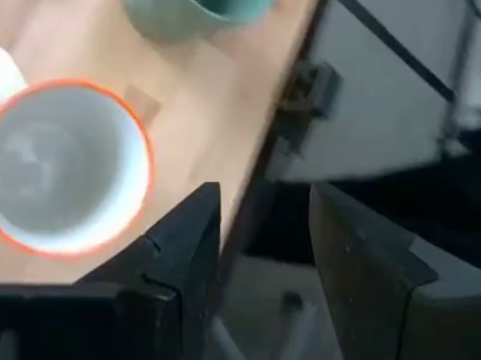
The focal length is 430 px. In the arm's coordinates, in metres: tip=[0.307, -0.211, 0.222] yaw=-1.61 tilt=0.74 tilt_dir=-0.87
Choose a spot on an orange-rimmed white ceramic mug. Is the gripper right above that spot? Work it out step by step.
Orange-rimmed white ceramic mug: pixel (59, 166)
Going straight down, the gripper lands at: (73, 188)
Offset right in the picture ≈ -0.008 m
Offset up in the picture ≈ 0.015 m
Picture right, in the arm's axes = (cos(yaw), sin(yaw)) = (cos(-1.61), sin(-1.61)) = (-0.039, -0.999)
Picture up, in the arm's axes = (-sin(yaw), cos(yaw)) = (0.999, -0.039)
Move = offset right * picture right + offset up * picture up = -0.008 * (-0.039, -0.999) + 0.015 * (0.999, -0.039) = (0.015, 0.007) m
New position = tip + move = (0.307, -0.211) + (0.015, 0.007) = (0.322, -0.204) m
Distance to move = sqrt(0.015^2 + 0.007^2) = 0.017 m
Lined up (within 0.02 m)? 0.017 < 0.02, so yes
